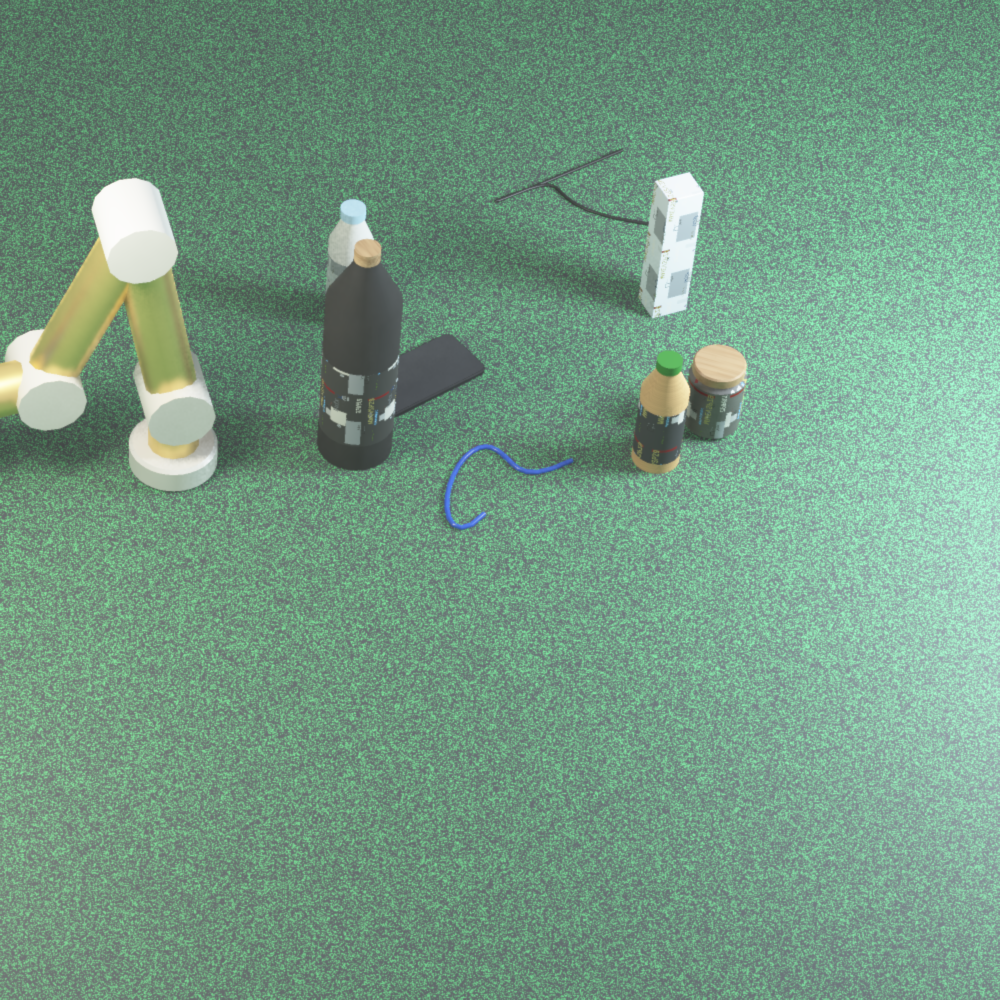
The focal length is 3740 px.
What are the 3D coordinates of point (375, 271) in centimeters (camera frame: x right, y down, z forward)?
(-13.8, -25.4, 416.2)

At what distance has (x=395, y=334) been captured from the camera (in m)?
4.217

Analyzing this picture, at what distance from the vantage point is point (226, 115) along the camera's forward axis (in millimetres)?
4762

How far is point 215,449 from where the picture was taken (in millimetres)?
4309

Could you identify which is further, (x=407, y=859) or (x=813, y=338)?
(x=813, y=338)

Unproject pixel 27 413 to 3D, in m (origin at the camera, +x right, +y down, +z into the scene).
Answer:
(-0.529, -0.097, 4.190)

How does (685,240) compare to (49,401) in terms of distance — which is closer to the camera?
(49,401)

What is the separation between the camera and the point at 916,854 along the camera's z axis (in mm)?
4016

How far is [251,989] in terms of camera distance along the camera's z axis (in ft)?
12.562

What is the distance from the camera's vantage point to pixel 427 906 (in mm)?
3919

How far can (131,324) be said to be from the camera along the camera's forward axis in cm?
414.5

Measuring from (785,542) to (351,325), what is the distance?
22.41 inches

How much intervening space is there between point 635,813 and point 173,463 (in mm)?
693

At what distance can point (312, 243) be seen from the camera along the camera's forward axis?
4609 mm

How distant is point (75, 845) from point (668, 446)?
0.873m

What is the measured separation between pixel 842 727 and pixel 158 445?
2.766 feet

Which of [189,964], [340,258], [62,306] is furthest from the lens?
[340,258]
